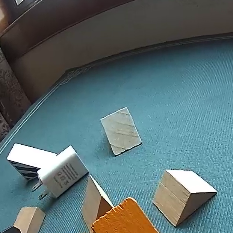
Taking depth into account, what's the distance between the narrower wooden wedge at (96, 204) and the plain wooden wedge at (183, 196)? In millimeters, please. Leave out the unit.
62

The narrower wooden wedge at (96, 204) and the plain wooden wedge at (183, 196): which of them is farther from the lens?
narrower wooden wedge

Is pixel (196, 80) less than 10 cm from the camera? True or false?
false

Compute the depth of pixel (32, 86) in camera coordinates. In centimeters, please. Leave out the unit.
74.8

